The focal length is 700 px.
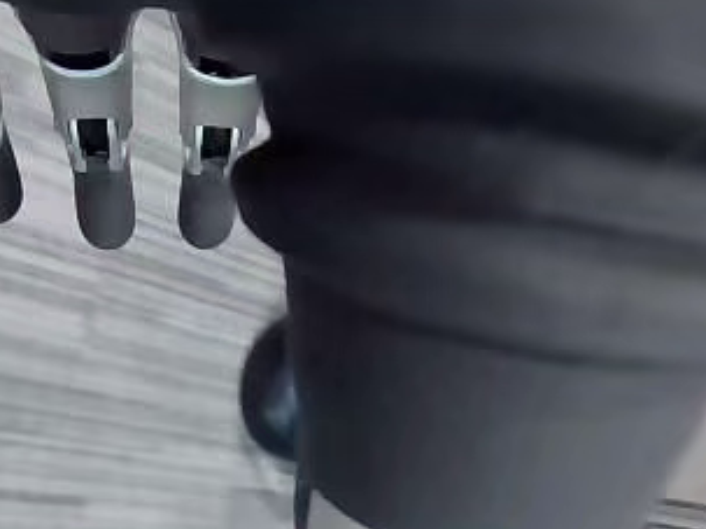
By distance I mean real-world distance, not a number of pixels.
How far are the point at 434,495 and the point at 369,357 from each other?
1.5 centimetres

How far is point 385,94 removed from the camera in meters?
0.06

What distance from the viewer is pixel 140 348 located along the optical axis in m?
0.64

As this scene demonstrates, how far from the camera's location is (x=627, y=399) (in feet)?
0.20

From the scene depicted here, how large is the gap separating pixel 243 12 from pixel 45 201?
58.4 cm

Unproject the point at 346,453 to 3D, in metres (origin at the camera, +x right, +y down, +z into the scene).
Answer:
(-0.001, 0.017, 0.064)

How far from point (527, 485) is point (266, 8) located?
4.6 cm

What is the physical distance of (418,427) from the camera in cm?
6.1

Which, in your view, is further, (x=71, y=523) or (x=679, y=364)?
(x=71, y=523)

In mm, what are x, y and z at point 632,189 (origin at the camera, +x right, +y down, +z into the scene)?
(20, -5, 56)

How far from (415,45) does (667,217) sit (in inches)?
0.88

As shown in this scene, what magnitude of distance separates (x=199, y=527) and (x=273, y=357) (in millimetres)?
197

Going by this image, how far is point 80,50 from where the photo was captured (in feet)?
0.40

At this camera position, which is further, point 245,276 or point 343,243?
point 245,276

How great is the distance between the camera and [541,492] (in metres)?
0.06

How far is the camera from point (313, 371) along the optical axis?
65 millimetres

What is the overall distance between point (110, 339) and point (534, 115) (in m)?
0.62

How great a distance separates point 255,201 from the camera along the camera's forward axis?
0.222 ft

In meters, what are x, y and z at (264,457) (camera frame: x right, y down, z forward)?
(-0.097, 0.212, 0.747)

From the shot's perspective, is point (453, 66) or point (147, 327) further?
point (147, 327)

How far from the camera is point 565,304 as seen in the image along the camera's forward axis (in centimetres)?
5.8
